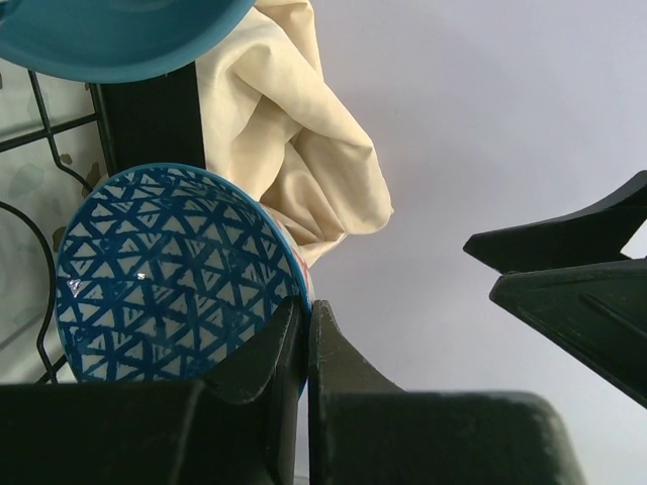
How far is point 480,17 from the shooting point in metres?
0.362

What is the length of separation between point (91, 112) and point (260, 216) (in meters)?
0.132

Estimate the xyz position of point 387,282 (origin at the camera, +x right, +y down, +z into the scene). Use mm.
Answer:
(71, 45, 483)

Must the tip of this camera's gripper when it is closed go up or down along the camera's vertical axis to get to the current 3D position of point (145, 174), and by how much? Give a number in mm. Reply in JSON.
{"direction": "up", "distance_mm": 51}

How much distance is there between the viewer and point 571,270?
0.171 m

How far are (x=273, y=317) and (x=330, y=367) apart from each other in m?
0.042

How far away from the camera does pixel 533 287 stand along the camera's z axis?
17.3cm

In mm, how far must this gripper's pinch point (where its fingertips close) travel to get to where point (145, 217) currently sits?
79

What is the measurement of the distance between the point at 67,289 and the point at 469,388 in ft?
1.658

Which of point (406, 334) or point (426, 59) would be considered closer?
point (426, 59)

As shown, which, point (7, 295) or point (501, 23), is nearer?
point (7, 295)

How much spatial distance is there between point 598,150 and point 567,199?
56mm

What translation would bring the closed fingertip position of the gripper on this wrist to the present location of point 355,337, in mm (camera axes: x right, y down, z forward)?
(42, 98, 373)

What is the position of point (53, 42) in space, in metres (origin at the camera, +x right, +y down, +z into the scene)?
(-0.074, -0.054, 0.104)

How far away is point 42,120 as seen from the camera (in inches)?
6.80

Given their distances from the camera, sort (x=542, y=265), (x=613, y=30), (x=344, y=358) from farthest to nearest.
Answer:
(x=613, y=30), (x=542, y=265), (x=344, y=358)

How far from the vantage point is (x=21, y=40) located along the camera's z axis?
0.101 meters

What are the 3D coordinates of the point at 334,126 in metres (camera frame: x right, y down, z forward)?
(0.003, -0.082, 0.271)

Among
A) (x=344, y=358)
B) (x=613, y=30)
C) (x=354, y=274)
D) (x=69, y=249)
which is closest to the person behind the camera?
(x=344, y=358)

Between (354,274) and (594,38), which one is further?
(354,274)

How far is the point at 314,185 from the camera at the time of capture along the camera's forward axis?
0.327 metres

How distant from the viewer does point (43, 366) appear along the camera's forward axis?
7.42 inches

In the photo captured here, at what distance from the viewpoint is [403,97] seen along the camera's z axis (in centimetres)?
39.7

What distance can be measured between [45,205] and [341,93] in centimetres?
29.7

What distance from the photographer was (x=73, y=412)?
0.032 metres

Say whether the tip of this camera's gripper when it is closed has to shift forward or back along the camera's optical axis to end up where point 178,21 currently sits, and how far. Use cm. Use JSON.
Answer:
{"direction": "back", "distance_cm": 3.7}

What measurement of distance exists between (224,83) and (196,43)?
99mm
